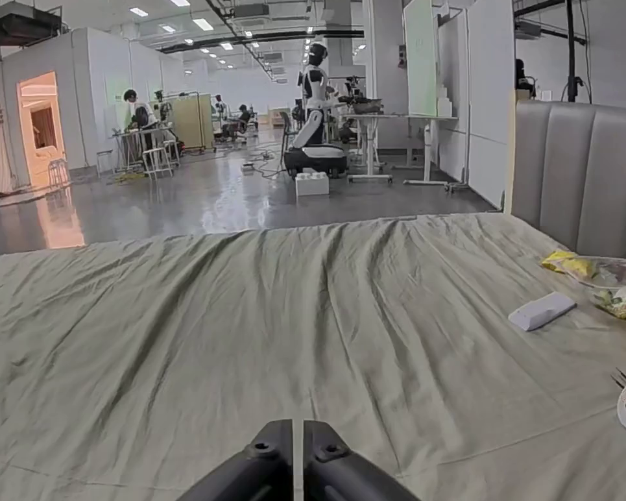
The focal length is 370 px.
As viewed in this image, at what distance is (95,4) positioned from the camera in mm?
5490

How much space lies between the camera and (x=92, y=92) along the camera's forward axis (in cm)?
557.5

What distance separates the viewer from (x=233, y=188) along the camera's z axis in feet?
13.485

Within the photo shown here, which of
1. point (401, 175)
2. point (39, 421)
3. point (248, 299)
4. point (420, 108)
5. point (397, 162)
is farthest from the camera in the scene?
point (397, 162)

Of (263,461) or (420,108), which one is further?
(420,108)

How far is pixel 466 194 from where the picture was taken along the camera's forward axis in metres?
3.352

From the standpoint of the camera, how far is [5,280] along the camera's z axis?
2.511ft

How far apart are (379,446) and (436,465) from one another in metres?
0.063

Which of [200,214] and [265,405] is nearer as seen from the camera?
[265,405]

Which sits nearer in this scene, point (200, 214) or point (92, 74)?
point (200, 214)

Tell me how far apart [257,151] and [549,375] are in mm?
6176

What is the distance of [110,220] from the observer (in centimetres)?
339.9

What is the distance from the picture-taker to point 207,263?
0.803m

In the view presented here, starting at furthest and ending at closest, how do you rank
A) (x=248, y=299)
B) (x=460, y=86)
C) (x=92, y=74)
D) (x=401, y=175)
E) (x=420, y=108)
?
(x=92, y=74), (x=401, y=175), (x=420, y=108), (x=460, y=86), (x=248, y=299)

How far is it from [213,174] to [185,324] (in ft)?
15.455

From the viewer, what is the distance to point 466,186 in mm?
3420

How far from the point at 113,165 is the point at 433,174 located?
18.034 feet

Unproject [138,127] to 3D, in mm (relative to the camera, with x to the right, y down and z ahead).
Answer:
(-2848, -2054, 5425)

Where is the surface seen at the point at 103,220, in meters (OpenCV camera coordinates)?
(-2.166, -0.326, 3.417)

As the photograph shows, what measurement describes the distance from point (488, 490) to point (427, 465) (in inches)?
2.62

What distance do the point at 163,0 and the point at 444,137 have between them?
20.466 feet

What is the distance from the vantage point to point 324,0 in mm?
6168

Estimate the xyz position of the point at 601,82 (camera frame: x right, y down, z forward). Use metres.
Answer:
(5.910, -3.501, 5.540)
